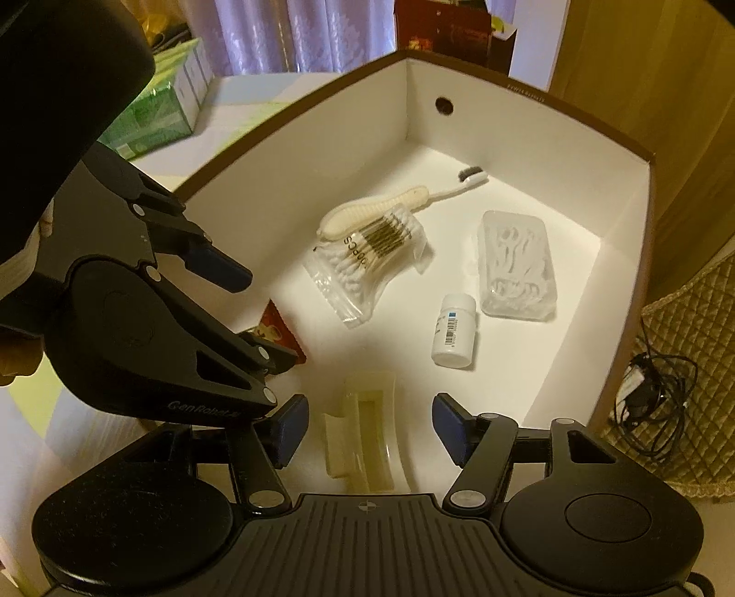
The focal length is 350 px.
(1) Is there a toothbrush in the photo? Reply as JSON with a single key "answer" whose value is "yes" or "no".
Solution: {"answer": "yes"}
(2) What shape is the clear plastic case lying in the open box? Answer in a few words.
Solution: Rectangular with rounded corners
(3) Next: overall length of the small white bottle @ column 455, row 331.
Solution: Approximately 5.2 cm.
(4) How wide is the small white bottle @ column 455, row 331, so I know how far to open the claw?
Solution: Approximately 2.8 cm.
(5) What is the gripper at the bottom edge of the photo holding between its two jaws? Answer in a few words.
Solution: Nothing, its jaws are empty
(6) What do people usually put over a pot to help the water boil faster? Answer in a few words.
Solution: A lid
